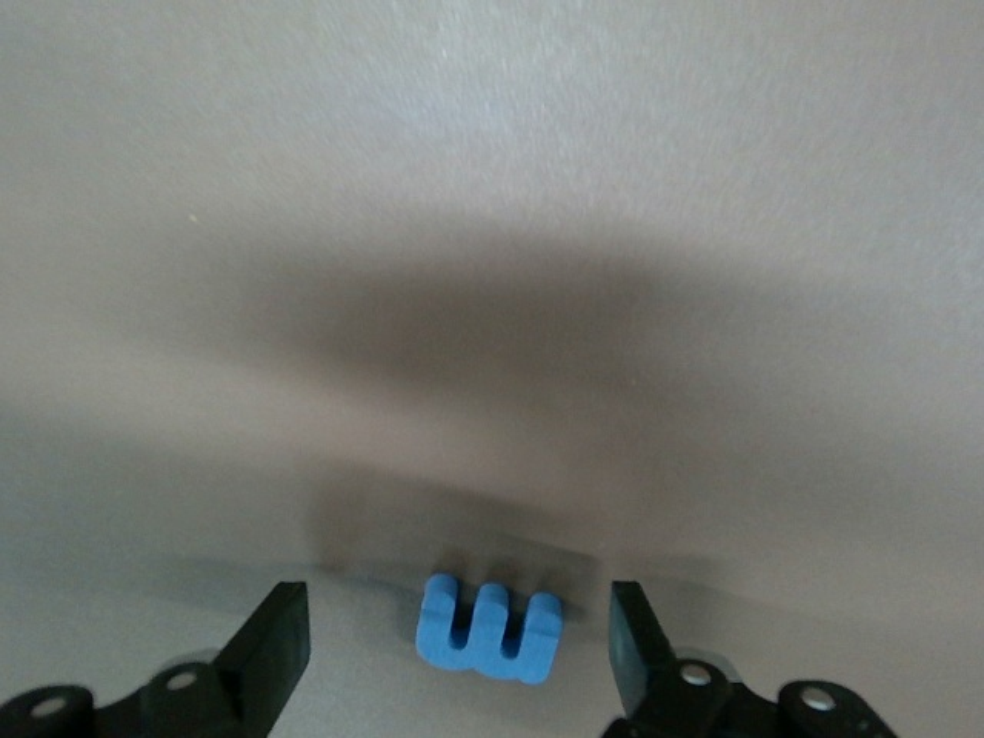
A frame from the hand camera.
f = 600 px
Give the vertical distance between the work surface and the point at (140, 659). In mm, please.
0 millimeters
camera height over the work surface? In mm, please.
131 millimeters
